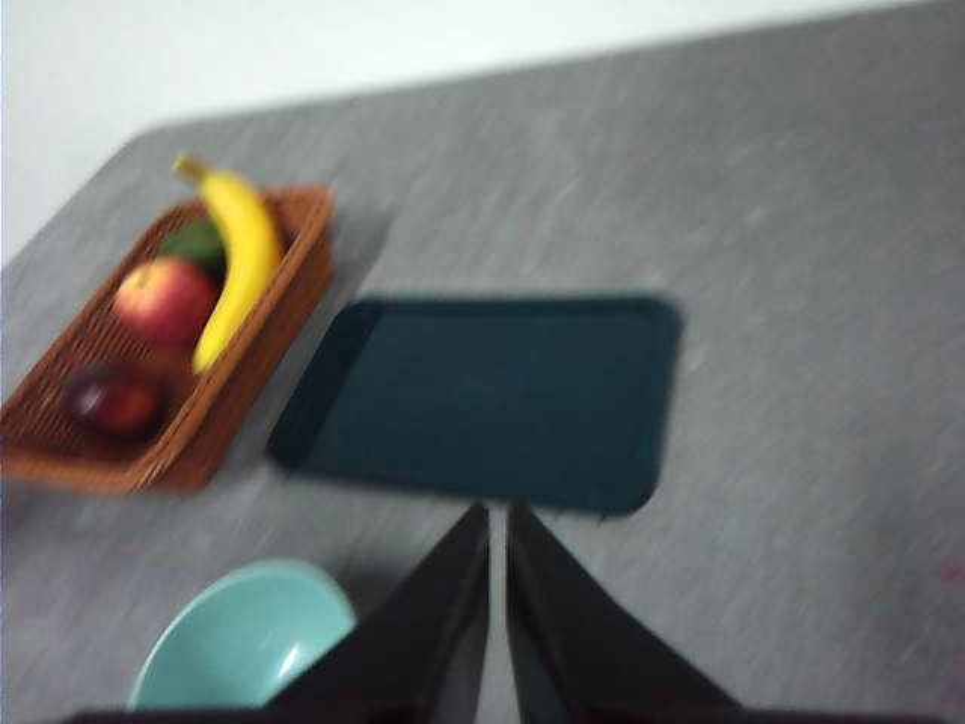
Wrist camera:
How much further along its pointing direction must the tool tip go to reach the level of the teal bowl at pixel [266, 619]? About 18.2 cm along the axis.
What is the lateral distance, with direction, from the gripper tips to the teal bowl? Best guess: 12.1 cm to the left.
how far is the teal bowl off the gripper line vertically in the hand cam Looks like 18.5 cm down.
